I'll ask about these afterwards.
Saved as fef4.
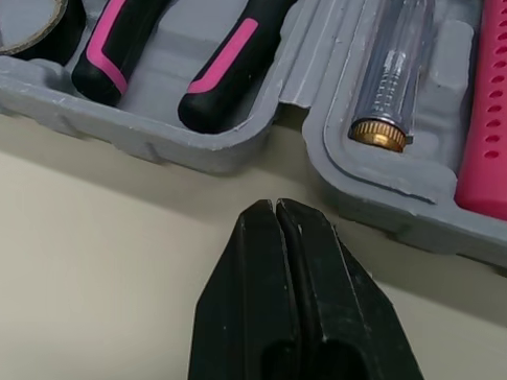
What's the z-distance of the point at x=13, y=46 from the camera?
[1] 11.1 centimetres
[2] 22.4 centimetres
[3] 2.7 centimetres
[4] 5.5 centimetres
[1]
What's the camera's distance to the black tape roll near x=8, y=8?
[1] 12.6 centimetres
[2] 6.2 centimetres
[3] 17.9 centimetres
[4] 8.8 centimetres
[1]
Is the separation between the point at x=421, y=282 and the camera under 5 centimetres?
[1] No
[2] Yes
[1]
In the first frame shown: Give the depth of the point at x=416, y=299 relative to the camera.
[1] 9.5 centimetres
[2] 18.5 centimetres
[1]
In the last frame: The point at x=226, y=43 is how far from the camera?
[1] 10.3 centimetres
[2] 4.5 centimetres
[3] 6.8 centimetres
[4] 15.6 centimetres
[1]
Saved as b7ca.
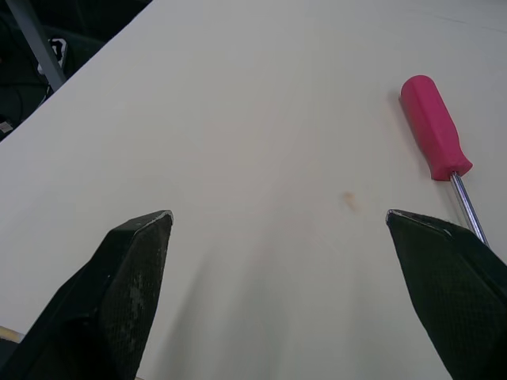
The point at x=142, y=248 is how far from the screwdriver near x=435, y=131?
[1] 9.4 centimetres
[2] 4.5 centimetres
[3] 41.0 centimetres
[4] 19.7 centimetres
[4]
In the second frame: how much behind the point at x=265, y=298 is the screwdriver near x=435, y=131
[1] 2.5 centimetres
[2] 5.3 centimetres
[2]
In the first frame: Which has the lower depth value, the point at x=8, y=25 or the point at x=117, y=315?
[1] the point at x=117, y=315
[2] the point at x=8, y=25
[1]
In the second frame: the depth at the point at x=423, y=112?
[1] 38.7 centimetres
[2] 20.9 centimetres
[2]
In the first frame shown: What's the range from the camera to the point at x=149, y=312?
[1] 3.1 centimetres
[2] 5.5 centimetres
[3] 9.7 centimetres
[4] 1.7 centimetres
[3]
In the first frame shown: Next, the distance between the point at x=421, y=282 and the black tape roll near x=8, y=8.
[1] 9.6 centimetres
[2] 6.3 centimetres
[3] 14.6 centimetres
[3]
